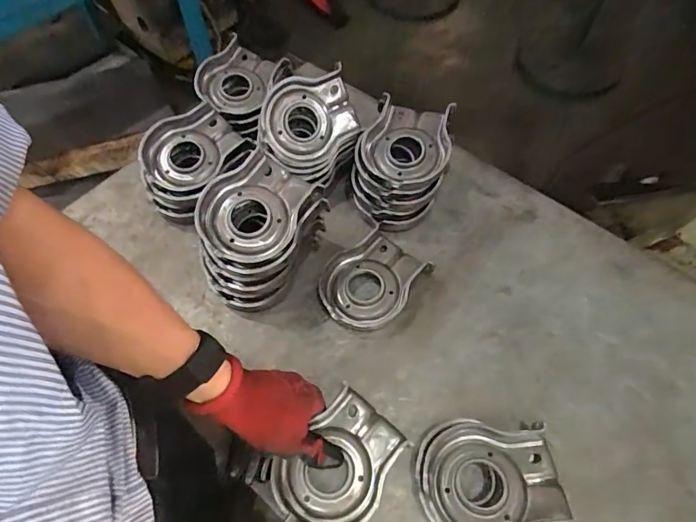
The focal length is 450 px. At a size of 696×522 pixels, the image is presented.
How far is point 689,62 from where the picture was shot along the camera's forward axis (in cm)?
113.6

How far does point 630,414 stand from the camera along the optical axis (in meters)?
0.47

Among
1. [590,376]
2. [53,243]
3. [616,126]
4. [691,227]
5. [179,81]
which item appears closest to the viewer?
[53,243]

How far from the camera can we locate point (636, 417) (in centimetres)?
47.3

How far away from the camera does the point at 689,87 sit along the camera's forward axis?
1.16 metres

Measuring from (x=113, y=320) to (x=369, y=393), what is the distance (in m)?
0.28

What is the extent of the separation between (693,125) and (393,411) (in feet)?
4.09

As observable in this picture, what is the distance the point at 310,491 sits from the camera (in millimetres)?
425

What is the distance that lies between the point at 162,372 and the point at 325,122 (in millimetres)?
404

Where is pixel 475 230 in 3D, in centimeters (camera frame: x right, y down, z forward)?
(16.6, -3.9, 59.3)

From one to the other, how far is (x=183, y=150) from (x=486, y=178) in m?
0.41

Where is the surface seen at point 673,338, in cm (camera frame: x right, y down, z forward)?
(36.9, 8.8, 51.4)

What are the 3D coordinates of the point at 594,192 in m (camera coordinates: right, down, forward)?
(0.826, -0.230, 1.517)

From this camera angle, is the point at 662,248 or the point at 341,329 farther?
the point at 662,248

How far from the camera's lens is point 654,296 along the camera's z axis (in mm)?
540

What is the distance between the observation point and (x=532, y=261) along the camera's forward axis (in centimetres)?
56.6

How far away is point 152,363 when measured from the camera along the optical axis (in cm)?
31.9

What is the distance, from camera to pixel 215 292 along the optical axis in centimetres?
53.9

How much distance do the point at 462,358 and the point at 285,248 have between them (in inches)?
9.09

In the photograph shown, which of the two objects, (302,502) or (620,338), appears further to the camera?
(620,338)

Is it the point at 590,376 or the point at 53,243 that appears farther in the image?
the point at 590,376

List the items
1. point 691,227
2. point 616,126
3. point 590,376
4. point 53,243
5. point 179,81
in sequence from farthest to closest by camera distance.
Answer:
point 179,81 > point 616,126 > point 691,227 > point 590,376 > point 53,243

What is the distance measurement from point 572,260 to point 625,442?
212 mm
